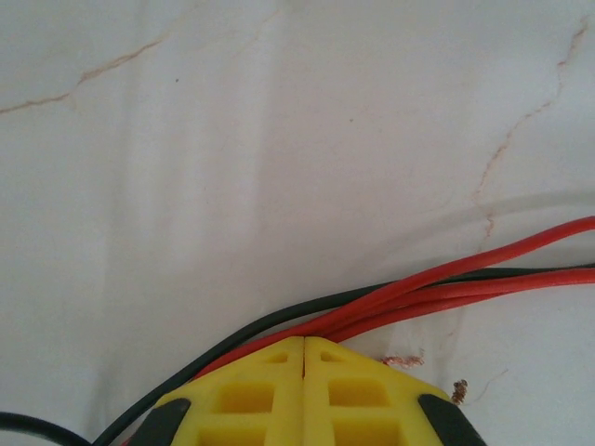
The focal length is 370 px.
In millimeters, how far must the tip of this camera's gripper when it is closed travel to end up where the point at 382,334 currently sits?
21

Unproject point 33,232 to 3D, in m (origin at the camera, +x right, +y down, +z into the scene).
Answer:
(-0.073, 0.003, 0.100)

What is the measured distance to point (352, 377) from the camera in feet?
0.235

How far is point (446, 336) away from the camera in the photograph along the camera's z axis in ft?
0.311

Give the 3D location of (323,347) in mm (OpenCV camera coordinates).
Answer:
(6, 29, 84)

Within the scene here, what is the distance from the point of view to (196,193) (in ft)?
0.331

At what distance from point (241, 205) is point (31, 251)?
0.195 feet

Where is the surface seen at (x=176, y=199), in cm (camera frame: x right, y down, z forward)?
(-3.4, -0.6, 10.1)

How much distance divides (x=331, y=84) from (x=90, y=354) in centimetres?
9.9

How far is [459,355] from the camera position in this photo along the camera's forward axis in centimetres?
9.4

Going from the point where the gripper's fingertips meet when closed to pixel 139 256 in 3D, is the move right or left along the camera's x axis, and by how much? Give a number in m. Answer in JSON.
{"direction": "left", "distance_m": 0.045}

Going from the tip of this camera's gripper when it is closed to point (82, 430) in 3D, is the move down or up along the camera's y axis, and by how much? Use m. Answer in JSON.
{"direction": "down", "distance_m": 0.019}

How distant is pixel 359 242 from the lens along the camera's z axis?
0.098 metres

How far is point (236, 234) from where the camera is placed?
0.099m

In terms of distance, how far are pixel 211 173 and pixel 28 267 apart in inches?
2.22

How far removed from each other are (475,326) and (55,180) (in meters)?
0.121

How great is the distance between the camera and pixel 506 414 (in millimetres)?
92

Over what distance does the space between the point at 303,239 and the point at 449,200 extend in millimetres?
41

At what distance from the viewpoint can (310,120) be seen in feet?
0.337

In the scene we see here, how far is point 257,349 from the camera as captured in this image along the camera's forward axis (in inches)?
3.62

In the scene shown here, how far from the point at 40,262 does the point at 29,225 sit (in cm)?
1.1

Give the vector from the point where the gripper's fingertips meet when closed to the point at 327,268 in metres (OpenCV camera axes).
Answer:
(0.006, -0.023, 0.004)
